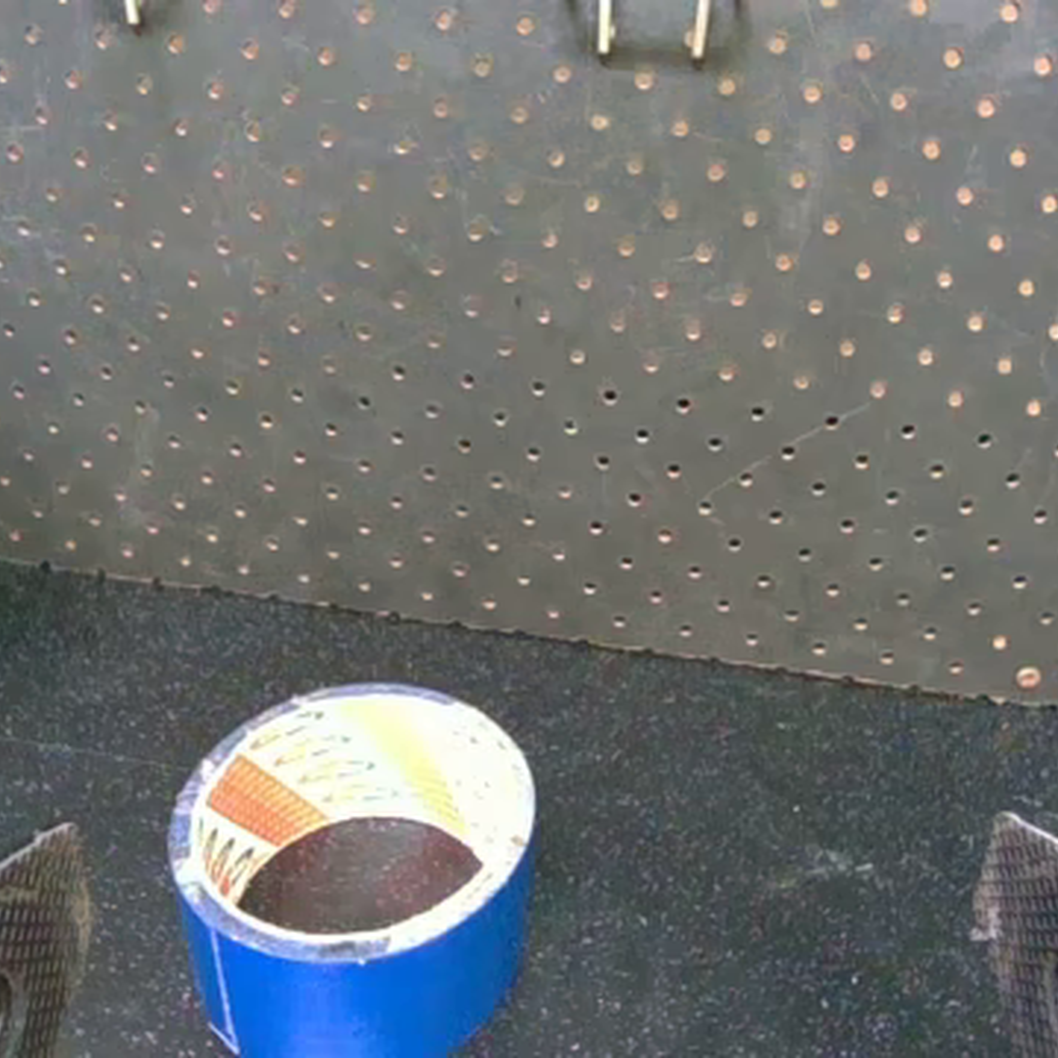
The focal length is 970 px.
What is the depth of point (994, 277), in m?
0.301
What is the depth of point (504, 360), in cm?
34.1
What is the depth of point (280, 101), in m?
0.314
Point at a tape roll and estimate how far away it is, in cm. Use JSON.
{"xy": [354, 809], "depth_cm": 29.1}
